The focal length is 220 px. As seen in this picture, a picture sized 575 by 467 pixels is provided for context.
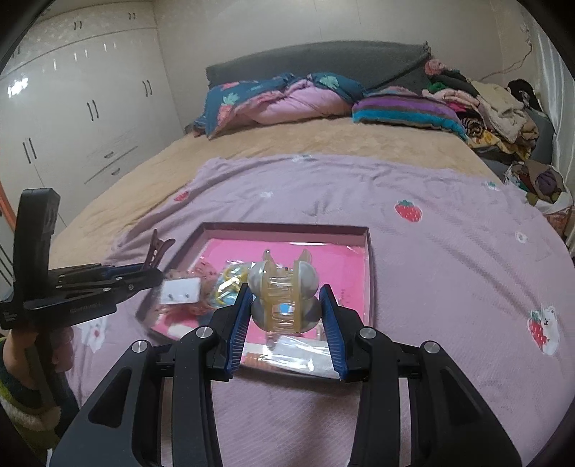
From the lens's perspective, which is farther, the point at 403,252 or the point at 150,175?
the point at 150,175

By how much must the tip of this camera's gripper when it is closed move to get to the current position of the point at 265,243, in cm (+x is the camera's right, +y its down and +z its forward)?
(-3.6, -2.3, 25.1)

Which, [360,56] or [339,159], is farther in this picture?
[360,56]

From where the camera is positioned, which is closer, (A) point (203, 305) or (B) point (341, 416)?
(B) point (341, 416)

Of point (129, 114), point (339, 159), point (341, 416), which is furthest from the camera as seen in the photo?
point (129, 114)

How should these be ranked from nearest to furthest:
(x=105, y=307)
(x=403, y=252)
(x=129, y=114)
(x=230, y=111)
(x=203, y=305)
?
(x=105, y=307) < (x=203, y=305) < (x=403, y=252) < (x=230, y=111) < (x=129, y=114)

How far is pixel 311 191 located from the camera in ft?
1.59

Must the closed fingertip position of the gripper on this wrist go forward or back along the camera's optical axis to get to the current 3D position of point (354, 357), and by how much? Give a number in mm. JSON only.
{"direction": "back", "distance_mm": 65}

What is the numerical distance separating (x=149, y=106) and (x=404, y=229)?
281.6 cm

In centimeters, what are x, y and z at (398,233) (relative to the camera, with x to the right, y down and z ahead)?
(19.2, -0.4, 34.1)

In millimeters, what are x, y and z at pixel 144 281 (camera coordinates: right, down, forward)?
(-129, 41, 169)

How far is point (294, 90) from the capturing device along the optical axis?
1.11 meters

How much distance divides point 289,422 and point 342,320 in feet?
0.58

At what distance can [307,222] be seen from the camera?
404 millimetres

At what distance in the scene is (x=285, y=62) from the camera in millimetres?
1530

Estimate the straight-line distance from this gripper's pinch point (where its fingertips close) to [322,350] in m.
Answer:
0.10

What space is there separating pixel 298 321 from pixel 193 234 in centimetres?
33.1

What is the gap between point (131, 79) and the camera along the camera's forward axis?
152.6 cm

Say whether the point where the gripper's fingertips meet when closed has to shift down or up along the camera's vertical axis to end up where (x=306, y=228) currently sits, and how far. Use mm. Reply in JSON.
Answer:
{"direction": "up", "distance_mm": 49}

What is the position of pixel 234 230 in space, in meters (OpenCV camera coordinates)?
(-0.092, -0.011, 0.393)

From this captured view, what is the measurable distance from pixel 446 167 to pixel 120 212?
1.13 meters

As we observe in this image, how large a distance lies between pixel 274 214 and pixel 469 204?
1.442ft

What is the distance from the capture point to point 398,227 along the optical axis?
353mm

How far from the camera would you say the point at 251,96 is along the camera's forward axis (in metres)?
1.07

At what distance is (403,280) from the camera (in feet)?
0.89

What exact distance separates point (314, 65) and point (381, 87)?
1.965 feet

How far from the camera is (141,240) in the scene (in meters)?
0.43
